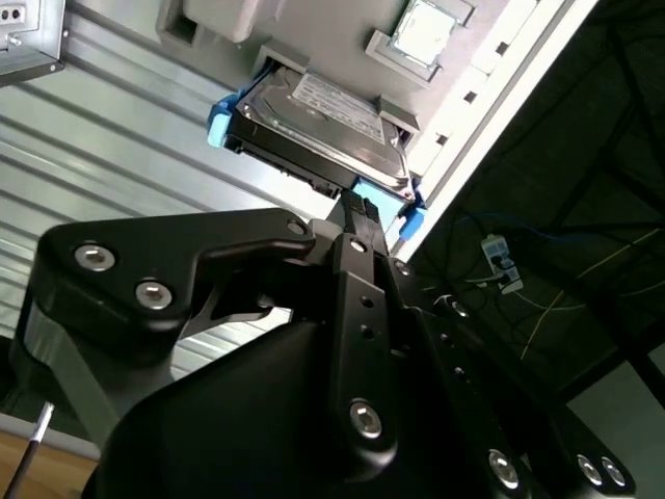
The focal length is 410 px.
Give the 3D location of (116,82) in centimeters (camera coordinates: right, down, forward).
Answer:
(-17.7, -13.6, 33.7)

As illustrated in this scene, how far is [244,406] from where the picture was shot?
0.214ft

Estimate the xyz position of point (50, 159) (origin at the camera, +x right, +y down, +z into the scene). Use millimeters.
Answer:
(-261, -82, 377)

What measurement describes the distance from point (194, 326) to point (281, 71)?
21.9 centimetres

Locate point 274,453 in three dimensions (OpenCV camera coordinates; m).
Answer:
(-0.008, 0.031, 0.061)

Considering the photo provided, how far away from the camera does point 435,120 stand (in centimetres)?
33.7

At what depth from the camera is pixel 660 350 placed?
1.426 m

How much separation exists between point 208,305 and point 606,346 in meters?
1.850

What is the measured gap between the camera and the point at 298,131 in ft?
0.657

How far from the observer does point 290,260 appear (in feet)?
0.368

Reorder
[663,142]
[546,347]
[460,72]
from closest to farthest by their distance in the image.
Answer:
[460,72] < [663,142] < [546,347]

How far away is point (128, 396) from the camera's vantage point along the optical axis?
0.065m

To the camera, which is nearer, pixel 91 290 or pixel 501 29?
pixel 91 290

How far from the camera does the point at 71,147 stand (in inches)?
14.53

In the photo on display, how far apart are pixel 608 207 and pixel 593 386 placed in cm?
81.0

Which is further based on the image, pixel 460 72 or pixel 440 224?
pixel 440 224

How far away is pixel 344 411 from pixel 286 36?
0.303 metres

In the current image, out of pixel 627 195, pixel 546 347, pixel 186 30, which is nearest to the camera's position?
pixel 186 30

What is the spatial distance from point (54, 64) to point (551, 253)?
1.395 meters

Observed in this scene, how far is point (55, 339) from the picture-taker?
0.072 m

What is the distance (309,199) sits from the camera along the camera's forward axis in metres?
0.385

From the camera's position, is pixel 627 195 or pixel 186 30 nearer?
pixel 186 30

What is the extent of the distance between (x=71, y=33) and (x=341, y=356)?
1.212ft
